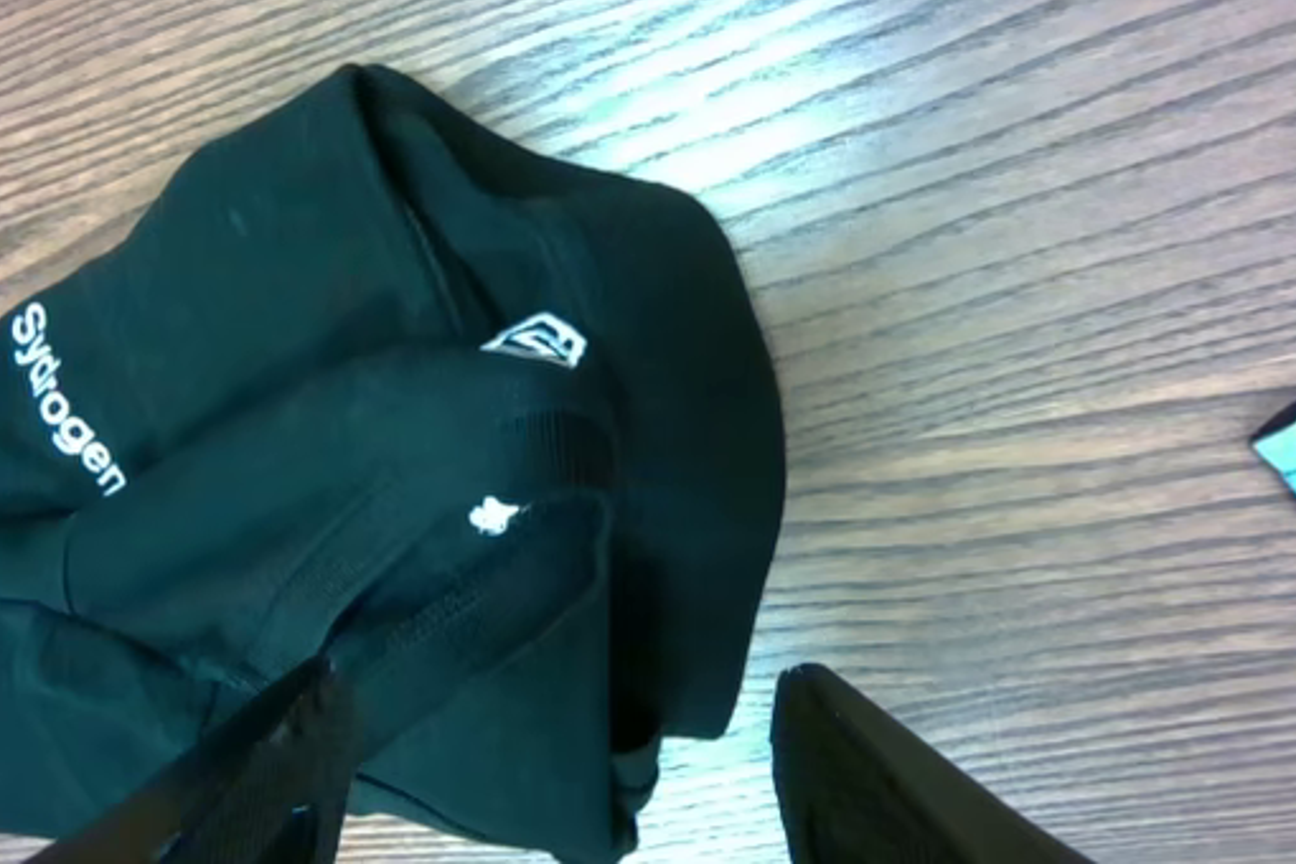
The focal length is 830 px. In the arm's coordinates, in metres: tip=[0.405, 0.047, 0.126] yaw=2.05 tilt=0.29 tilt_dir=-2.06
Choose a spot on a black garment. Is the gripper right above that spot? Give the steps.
Black garment: pixel (72, 542)
Where the gripper would land: (637, 464)
Error right in the image ≈ -0.159 m
Error up in the image ≈ -0.031 m
Image right, in the arm's axes = (cos(yaw), sin(yaw)) = (cos(2.05), sin(2.05)) = (-0.461, 0.887)
Image up, in the arm's axes = (-sin(yaw), cos(yaw)) = (-0.887, -0.461)
Move = error right * image right + error up * image up = -0.159 * (-0.461, 0.887) + (-0.031) * (-0.887, -0.461) = (0.101, -0.127) m
New position = tip + move = (0.405, 0.047) + (0.101, -0.127) = (0.506, -0.080) m
Length of the move = sqrt(0.101^2 + (-0.127)^2) = 0.162 m
Lined up (within 0.02 m)? 0.162 >= 0.02, so no
